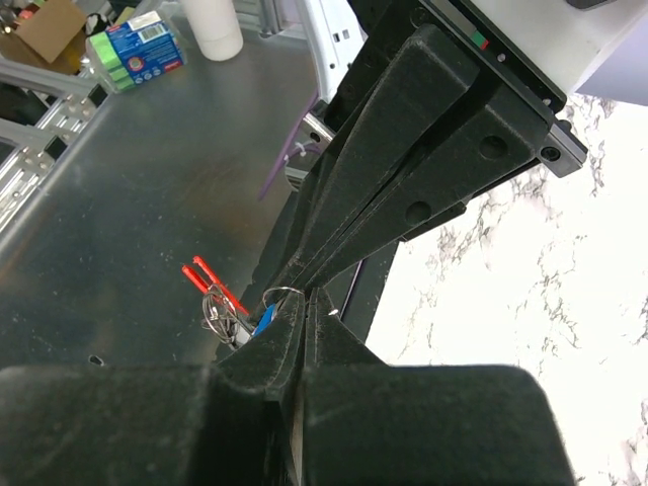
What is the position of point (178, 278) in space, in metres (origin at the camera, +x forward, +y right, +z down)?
(0.517, -0.193, 0.044)

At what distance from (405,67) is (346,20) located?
0.330m

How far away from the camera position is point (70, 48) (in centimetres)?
169.6

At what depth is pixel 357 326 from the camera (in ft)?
1.558

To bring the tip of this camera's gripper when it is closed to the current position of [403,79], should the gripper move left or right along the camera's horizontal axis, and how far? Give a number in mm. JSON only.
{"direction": "right", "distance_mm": 28}

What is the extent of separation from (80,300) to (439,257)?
18.44 inches

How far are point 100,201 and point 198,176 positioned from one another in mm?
149

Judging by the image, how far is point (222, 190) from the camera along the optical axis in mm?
572

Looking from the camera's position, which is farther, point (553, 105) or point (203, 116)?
point (203, 116)

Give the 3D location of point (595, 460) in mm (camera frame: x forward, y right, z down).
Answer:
(395, 270, 216)

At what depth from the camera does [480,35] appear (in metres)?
0.114

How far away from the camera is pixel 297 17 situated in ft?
2.314

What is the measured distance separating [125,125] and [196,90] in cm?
13.0

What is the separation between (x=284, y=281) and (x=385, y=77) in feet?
0.262

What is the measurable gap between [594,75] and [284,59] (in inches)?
19.42

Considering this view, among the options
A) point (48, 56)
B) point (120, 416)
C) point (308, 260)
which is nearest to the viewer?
point (120, 416)

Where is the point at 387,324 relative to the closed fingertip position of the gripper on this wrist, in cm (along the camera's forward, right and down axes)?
(32.2, 7.8, 7.4)

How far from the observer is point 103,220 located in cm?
56.7

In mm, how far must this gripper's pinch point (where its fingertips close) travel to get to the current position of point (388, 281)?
356

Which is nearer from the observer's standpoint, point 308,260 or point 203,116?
point 308,260

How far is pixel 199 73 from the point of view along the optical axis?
0.683 m

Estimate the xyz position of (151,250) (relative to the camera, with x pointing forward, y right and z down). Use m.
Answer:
(0.539, -0.238, 0.007)

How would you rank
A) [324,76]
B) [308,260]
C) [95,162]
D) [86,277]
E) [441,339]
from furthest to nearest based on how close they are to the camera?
[95,162] > [86,277] > [441,339] > [324,76] > [308,260]

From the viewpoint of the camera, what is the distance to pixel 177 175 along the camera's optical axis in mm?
591

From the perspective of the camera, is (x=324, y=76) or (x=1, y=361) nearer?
(x=324, y=76)

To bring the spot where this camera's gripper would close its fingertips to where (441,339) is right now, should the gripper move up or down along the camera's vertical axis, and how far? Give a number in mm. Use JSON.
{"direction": "down", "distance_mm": 90}

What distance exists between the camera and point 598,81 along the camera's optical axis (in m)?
0.599
